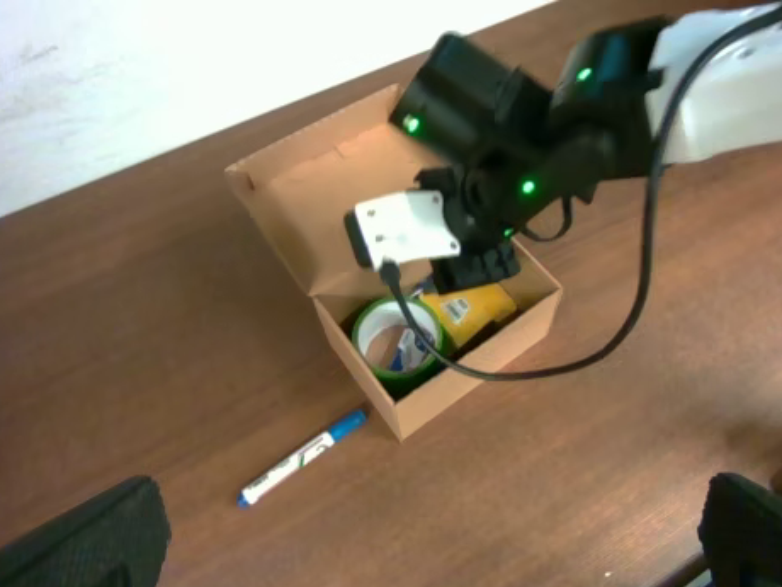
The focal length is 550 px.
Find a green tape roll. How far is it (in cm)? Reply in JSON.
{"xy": [381, 315], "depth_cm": 56.6}
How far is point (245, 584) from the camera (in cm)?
48.0
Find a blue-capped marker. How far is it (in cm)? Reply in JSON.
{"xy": [347, 424], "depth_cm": 53.6}
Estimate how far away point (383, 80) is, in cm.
80.0
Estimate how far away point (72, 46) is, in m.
0.59
